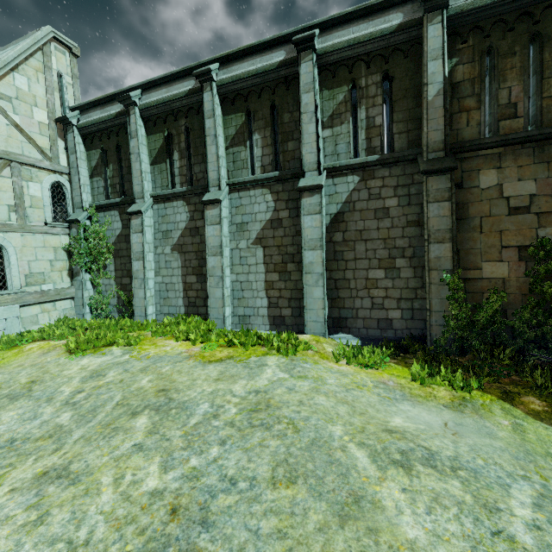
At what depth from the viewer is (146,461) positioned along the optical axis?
141 inches

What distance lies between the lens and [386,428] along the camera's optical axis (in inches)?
164

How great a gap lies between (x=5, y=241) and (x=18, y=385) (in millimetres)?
6923

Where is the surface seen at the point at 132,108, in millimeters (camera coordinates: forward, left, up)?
(11328, 5894, 6885)

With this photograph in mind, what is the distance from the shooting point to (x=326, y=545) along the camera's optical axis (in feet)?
7.96

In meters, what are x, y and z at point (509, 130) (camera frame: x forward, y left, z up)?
(7.61, -6.44, 4.01)

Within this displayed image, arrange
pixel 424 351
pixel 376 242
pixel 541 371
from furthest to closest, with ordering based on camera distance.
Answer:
pixel 376 242, pixel 424 351, pixel 541 371

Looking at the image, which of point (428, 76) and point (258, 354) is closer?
point (258, 354)

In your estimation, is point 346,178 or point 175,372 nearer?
point 175,372

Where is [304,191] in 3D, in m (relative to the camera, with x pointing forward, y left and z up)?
(9.01, -0.91, 2.74)

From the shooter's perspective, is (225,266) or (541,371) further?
(225,266)

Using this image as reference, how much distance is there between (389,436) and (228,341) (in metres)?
4.97

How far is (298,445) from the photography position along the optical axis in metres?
3.69

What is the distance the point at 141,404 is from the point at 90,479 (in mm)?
1755

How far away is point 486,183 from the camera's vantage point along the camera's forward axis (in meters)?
7.79

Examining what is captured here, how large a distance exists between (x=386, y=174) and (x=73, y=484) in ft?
32.1

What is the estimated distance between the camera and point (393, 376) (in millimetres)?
6438

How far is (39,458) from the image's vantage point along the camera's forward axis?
4.04 m

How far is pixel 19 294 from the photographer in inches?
428

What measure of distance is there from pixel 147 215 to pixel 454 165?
1105 cm

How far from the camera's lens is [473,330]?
7461 millimetres

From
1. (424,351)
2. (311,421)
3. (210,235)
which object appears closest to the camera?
(311,421)

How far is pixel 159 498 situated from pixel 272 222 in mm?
8302
